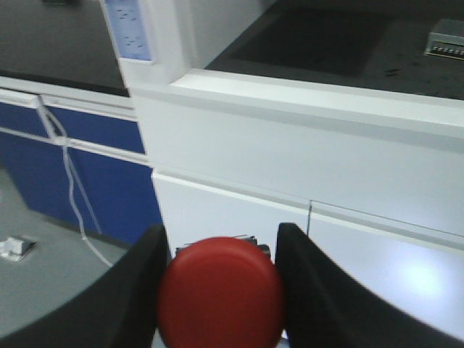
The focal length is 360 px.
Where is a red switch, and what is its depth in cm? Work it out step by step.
Location: (219, 293)
Edges: (159, 292), (282, 292)
Span in pixels = 282 - 159 = 123 px
Physical span ≈ 2.9 cm
Distance = focal length * physical span / span in pixels = 360 * 2.9 / 123 = 8.5 cm
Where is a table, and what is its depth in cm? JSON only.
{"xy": [312, 98], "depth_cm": 56.3}
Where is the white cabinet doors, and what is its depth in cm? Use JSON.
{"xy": [239, 210], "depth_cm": 78.8}
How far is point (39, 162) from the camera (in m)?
1.280
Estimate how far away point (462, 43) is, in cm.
67.7
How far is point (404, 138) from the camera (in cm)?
53.2
